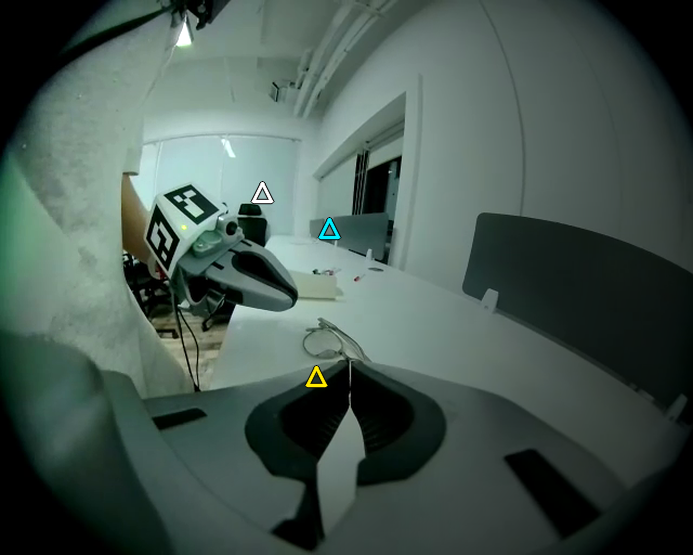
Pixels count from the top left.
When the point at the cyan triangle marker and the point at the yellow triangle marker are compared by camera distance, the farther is the point at the cyan triangle marker.
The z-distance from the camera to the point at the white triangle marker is 224.3 cm.
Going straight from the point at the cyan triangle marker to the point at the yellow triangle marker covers 224.4 cm.
